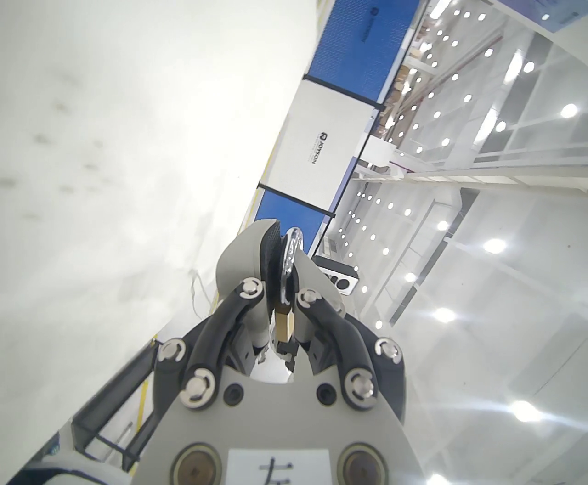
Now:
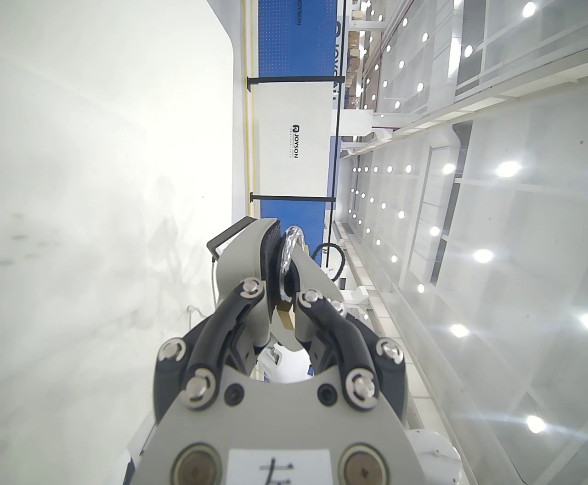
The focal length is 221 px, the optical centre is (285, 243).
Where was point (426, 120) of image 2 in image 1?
[439, 174]
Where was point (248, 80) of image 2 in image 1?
hidden
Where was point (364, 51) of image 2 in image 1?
[409, 89]
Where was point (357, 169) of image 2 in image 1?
[361, 194]
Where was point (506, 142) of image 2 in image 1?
[502, 221]
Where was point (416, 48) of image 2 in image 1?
[456, 105]
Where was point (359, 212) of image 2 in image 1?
[348, 235]
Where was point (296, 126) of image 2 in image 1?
[324, 135]
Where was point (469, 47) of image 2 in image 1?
[503, 123]
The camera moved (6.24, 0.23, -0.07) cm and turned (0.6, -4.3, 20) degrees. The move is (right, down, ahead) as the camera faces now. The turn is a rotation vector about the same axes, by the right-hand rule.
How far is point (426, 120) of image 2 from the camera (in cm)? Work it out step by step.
In image 1: (439, 174)
Lens distortion: small
Without the rotation = (439, 174) rotated by (-0.6, 4.3, -20) degrees = (429, 119)
Parallax in x = 429 - 426 = 3 px, too small to triangulate
Estimated depth: about 802.2 cm
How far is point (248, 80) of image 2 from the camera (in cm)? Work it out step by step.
In image 1: hidden, so can't triangulate
Estimated depth: about 256.0 cm
